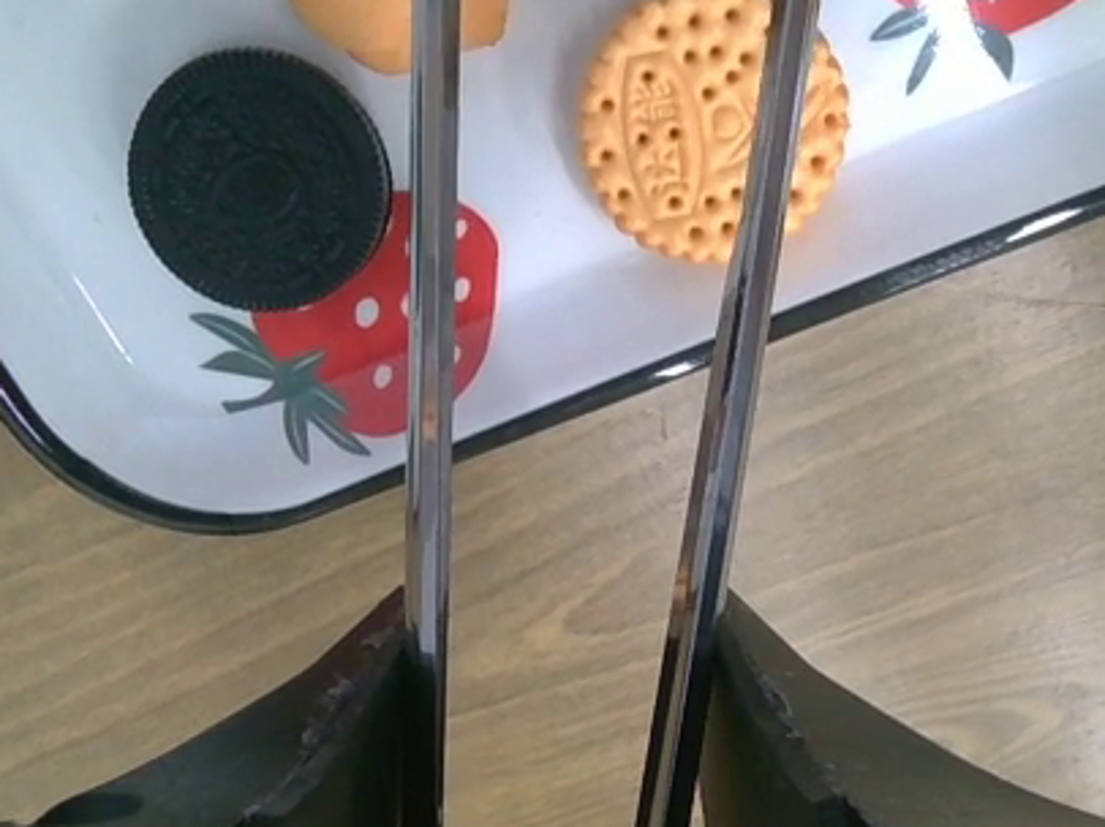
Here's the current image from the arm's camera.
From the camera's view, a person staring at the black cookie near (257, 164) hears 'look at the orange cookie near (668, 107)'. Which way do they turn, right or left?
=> right
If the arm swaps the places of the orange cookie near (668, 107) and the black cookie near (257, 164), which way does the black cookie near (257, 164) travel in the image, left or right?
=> right
